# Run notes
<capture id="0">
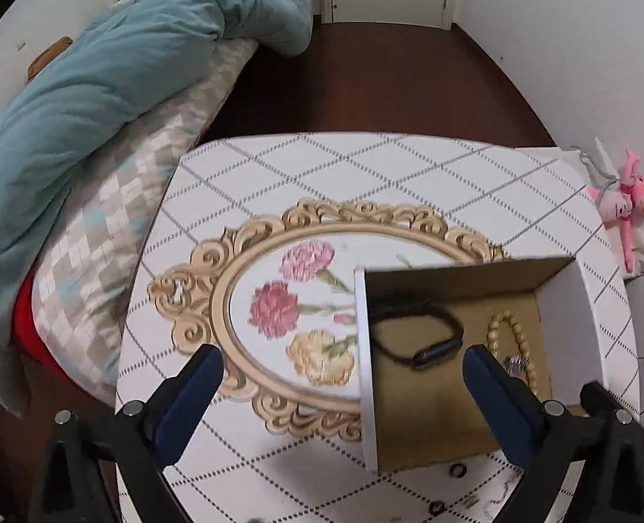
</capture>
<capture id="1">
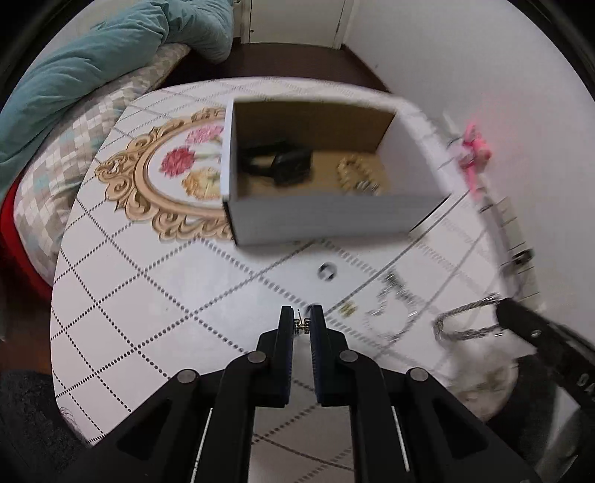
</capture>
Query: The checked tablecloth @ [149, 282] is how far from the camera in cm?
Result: About 16.6cm
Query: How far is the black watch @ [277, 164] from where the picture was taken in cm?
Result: About 19.0cm
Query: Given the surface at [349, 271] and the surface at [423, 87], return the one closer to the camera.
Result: The surface at [349, 271]
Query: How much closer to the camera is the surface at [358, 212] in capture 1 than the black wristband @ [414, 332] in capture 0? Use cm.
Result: 5.1cm
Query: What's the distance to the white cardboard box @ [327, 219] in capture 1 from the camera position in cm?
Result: About 16.9cm
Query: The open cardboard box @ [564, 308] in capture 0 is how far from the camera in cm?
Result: About 17.5cm
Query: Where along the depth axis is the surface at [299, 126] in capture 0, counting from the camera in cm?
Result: About 99.2cm
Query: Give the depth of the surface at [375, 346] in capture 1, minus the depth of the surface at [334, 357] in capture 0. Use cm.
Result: -4.4cm
